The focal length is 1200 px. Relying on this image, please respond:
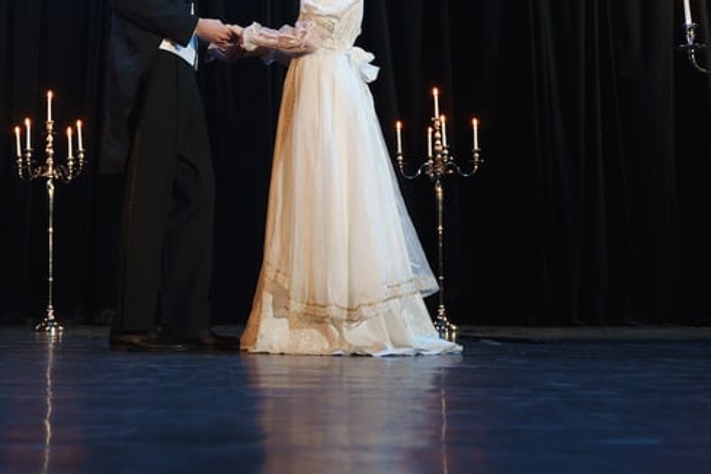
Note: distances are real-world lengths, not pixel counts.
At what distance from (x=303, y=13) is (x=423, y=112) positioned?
264 cm

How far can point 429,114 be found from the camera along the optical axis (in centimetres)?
651

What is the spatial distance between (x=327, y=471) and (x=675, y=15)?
5.71 metres

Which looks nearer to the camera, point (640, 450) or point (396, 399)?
point (640, 450)

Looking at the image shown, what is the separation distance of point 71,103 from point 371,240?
3.34 metres

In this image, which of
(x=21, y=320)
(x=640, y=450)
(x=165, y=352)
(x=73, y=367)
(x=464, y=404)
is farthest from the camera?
(x=21, y=320)

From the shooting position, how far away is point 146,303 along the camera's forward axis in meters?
3.78

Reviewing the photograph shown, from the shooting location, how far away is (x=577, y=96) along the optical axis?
6.42 meters

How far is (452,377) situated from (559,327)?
138 inches

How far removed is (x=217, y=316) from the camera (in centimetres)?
632

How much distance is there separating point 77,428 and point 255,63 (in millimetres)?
4982

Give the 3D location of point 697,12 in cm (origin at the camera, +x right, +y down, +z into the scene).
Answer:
(179, -119, 648)

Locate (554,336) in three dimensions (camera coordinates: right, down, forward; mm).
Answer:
(827, 414, 5179)

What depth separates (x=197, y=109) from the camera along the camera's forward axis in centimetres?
383

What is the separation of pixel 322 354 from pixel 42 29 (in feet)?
12.1

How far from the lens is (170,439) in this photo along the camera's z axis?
1506 millimetres

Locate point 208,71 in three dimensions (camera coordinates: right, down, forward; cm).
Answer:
(-80, -90, 649)

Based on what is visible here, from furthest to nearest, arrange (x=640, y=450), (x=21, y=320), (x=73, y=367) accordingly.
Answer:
(x=21, y=320), (x=73, y=367), (x=640, y=450)

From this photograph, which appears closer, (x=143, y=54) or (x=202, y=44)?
(x=143, y=54)

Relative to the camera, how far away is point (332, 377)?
8.71ft

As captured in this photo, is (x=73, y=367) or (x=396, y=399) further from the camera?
(x=73, y=367)

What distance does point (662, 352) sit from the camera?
392 cm

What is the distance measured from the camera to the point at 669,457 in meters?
1.40
